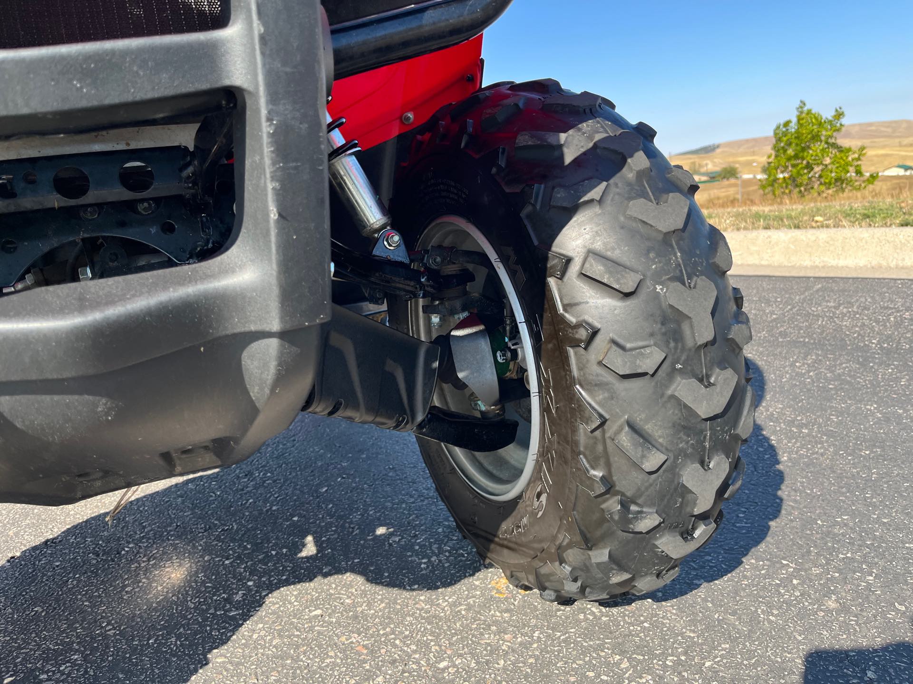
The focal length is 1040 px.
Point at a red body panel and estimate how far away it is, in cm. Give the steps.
Position in the image: (404, 92)
Edges: (333, 116), (479, 59)
Apparent size = sqrt((479 - 333)^2 + (116 - 59)^2) = 157 px
Actual size: about 18.0 cm
Distance = focal length * actual size / apparent size = 1040 * 18.0 / 157 = 119.2 cm
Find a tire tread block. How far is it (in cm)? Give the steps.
Position in the image: (695, 307)
Edges: (680, 283), (710, 339)
Apparent size = sqrt((710 - 680)^2 + (339 - 283)^2) = 64 px
Actual size: about 6.3 cm
Distance = focal length * actual size / apparent size = 1040 * 6.3 / 64 = 102.4 cm
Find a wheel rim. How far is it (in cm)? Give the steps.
Position in the image: (524, 449)
Edges: (456, 216), (508, 498)
Apparent size = sqrt((508 - 456)^2 + (498 - 216)^2) = 287 px
Actual size: about 34.7 cm
Distance = focal length * actual size / apparent size = 1040 * 34.7 / 287 = 125.7 cm
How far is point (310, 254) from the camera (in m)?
0.83
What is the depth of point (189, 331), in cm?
81.9
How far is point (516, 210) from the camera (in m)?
1.06
